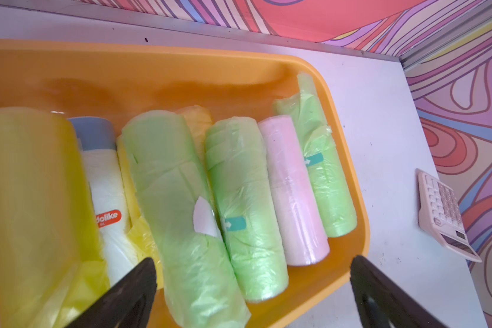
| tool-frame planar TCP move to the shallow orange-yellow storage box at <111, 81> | 0.131 metres left, 0.063 metres up. |
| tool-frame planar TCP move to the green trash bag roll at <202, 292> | 0.032 metres left, 0.043 metres down. |
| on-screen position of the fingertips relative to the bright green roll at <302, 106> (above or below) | Below. |
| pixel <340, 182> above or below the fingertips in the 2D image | Above. |
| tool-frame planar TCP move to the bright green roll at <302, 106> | 0.055 metres right, 0.037 metres up. |
